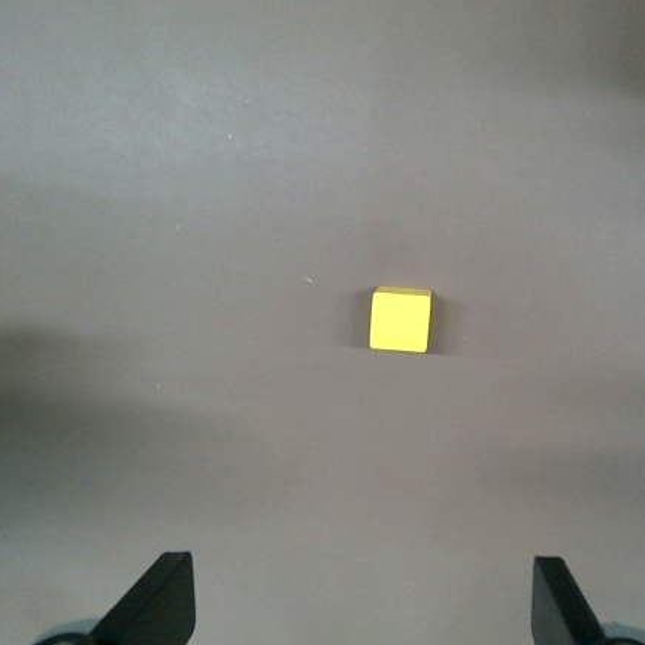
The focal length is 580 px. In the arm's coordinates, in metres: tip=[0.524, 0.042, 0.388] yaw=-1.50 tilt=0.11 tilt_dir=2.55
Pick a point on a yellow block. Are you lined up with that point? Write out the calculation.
Yellow block: pixel (400, 309)
Spot straight below the gripper: (417, 348)
Gap right in the image ≈ -0.015 m
Gap up in the image ≈ 0.034 m
Image right, in the arm's axes = (cos(yaw), sin(yaw)) = (cos(-1.50), sin(-1.50)) = (0.071, -0.997)
Image up, in the arm's axes = (-sin(yaw), cos(yaw)) = (0.997, 0.071)
Move = gap right × image right + gap up × image up = -0.015 × (0.071, -0.997) + 0.034 × (0.997, 0.071) = (0.033, 0.017) m
Goal = tip + move = (0.524, 0.042) + (0.033, 0.017) = (0.557, 0.059) m
Distance to move = √(0.033² + 0.017²) = 0.037 m
Lined up (within 0.02 m)? 0.037 ≥ 0.02, so no
